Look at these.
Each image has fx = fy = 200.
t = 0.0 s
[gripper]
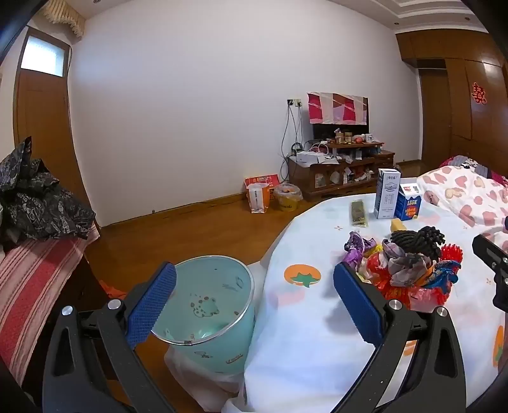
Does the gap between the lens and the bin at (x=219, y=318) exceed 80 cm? No
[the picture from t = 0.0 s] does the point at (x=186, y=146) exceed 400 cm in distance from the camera No
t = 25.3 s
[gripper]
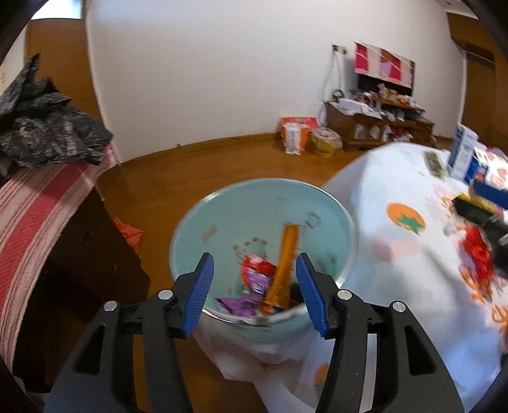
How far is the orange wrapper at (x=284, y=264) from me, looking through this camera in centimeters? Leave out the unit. 32
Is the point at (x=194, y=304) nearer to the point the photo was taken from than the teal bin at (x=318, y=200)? Yes
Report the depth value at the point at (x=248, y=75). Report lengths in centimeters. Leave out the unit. 156
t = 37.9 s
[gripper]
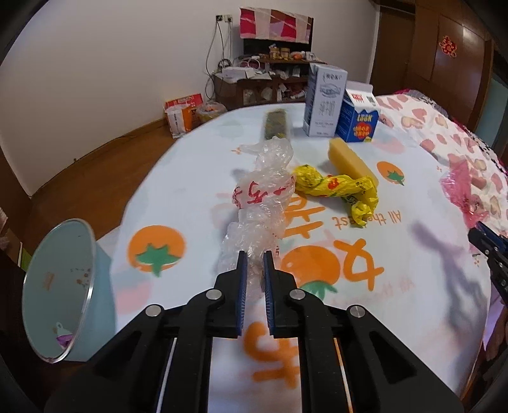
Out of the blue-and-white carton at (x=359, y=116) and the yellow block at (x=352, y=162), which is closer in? yellow block
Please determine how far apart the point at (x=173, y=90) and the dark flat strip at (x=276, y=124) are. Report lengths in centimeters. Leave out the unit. 180
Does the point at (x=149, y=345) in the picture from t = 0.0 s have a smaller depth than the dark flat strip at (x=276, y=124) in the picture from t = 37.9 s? No
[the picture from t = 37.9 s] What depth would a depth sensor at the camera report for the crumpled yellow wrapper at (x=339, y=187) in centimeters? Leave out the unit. 21
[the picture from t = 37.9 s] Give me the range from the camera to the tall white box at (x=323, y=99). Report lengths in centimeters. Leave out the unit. 28
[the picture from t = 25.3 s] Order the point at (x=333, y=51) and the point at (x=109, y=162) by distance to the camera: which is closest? point at (x=109, y=162)
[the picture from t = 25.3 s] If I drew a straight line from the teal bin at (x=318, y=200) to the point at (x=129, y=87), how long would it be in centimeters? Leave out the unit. 212
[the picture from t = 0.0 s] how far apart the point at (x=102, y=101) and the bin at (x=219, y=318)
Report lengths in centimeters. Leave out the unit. 227
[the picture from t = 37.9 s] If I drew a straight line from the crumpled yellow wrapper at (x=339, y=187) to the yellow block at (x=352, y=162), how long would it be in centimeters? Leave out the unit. 6
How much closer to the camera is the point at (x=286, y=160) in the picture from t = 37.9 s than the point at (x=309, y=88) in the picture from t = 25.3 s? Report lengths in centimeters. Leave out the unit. 153
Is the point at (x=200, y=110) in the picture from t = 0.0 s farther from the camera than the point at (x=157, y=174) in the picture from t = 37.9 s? Yes
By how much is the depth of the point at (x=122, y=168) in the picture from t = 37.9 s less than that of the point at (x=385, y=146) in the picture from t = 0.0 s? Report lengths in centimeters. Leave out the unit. 131
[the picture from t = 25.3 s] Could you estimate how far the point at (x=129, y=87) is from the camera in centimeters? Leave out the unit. 138
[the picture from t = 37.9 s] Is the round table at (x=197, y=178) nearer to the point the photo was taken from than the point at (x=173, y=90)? Yes
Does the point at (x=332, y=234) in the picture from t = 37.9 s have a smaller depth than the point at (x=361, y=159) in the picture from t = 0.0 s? Yes
